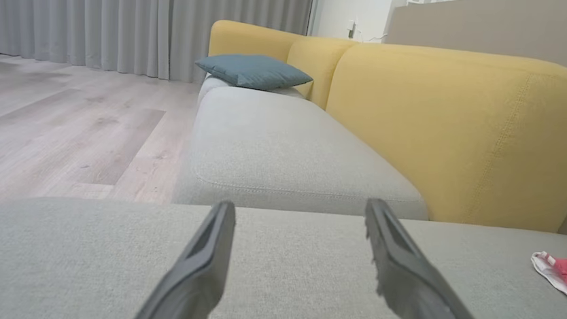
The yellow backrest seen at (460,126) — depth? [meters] 0.75 m.
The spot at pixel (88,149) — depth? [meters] 1.51 m.
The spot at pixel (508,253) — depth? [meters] 0.46 m.
